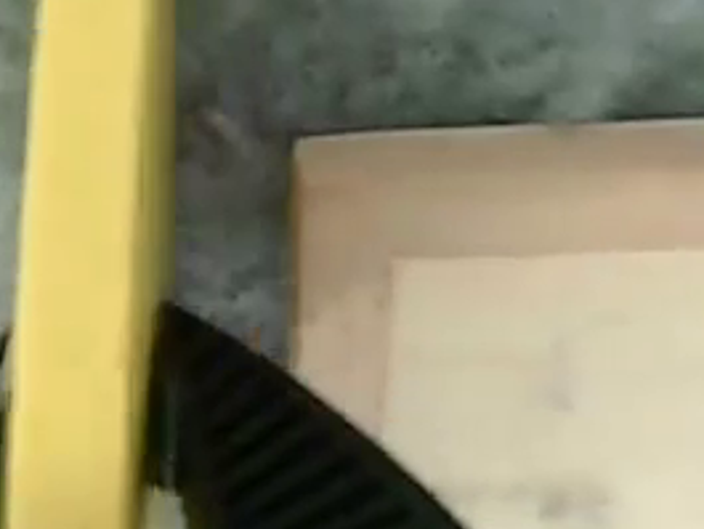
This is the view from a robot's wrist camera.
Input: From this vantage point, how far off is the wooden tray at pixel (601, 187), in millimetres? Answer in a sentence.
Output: The range from the camera to the wooden tray at pixel (601, 187) is 120 mm.
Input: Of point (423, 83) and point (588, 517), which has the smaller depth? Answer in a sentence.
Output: Between point (423, 83) and point (588, 517), the lens is nearest to point (423, 83).
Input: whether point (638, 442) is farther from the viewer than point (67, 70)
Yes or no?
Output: yes
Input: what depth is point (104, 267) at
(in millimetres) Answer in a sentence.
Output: Looking through the camera, point (104, 267) is about 91 mm away.
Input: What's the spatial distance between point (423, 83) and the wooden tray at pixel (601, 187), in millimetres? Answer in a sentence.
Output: The actual distance between point (423, 83) and the wooden tray at pixel (601, 187) is close to 20 mm.
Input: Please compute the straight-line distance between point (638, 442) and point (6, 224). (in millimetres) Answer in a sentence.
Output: The segment joining point (638, 442) and point (6, 224) has a length of 79 mm.
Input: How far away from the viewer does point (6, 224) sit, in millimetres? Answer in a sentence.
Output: The photo places point (6, 224) at a depth of 123 mm.
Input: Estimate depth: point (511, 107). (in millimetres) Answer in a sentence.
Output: The distance from the camera to point (511, 107) is 123 mm.
